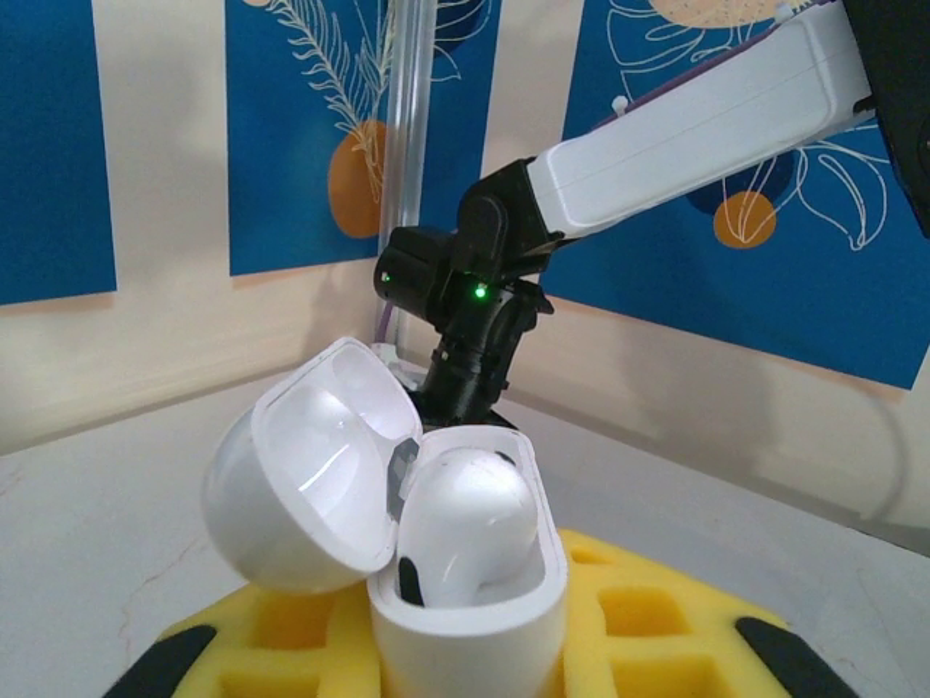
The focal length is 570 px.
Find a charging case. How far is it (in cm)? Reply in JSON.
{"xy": [301, 500], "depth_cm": 5.3}
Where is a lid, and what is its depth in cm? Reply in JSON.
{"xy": [327, 451], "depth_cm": 6.5}
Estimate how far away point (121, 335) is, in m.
0.57
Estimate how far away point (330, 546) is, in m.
0.05
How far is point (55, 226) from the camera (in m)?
0.50
